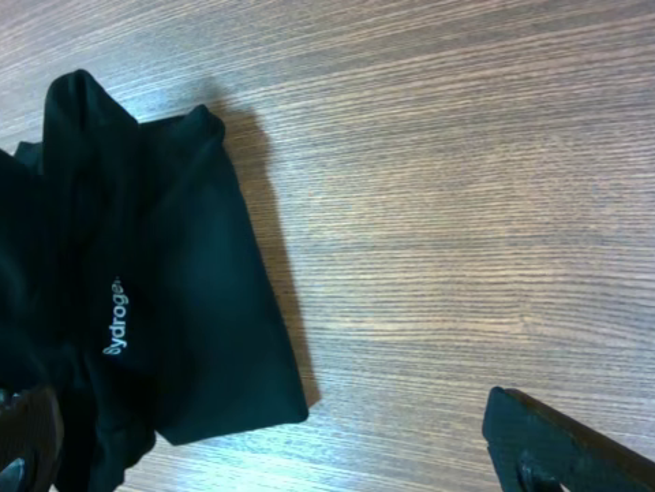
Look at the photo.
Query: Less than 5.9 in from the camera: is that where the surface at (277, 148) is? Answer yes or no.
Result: No
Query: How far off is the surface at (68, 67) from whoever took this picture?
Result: 11.9 in
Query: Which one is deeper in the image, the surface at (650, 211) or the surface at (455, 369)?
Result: The surface at (455, 369)
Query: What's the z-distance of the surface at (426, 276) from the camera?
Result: 9.6 in
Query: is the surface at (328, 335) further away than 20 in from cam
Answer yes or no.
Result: No
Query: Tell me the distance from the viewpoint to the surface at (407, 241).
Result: 9.7 in
